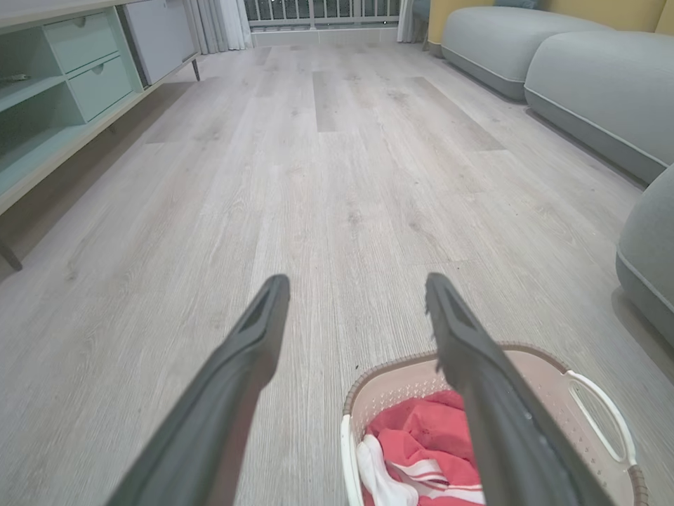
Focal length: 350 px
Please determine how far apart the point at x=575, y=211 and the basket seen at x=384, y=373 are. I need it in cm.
85.4
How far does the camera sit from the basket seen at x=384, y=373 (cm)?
45.4
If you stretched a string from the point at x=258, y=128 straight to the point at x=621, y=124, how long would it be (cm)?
146.4
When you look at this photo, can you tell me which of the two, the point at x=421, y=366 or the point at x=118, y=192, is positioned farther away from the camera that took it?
point at x=118, y=192
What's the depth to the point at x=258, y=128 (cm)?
163.9
